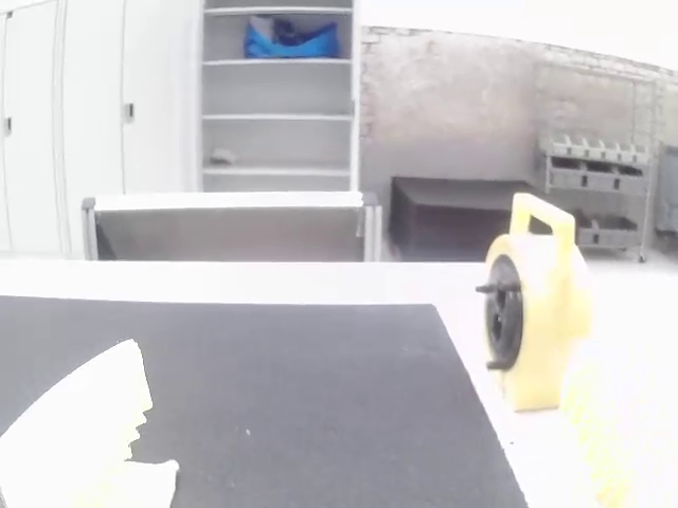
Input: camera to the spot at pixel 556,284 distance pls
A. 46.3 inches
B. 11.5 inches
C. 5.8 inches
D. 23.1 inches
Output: D. 23.1 inches
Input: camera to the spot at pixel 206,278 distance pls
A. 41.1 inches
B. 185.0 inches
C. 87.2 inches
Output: A. 41.1 inches
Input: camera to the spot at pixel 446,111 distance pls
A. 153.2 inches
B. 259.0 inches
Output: A. 153.2 inches
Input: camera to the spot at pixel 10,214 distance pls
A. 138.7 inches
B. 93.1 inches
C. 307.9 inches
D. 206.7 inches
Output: A. 138.7 inches
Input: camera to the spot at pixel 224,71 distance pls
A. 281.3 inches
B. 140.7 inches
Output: B. 140.7 inches
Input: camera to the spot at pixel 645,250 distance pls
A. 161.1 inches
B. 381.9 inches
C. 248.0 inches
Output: A. 161.1 inches
